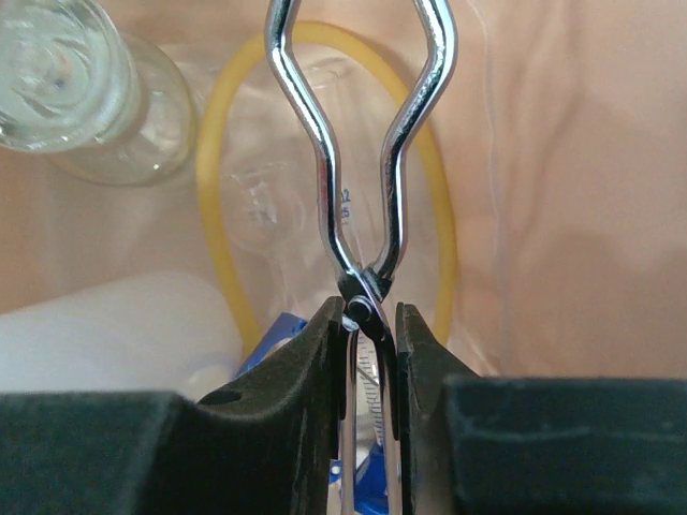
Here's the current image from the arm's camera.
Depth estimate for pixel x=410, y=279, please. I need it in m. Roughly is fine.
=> ~0.20 m
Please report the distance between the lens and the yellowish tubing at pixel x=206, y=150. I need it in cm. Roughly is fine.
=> ~18 cm
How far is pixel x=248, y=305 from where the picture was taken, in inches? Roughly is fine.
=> ~8 in
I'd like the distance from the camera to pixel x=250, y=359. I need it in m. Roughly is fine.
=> ~0.19 m
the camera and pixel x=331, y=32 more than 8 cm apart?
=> yes
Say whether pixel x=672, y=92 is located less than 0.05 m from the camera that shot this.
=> no
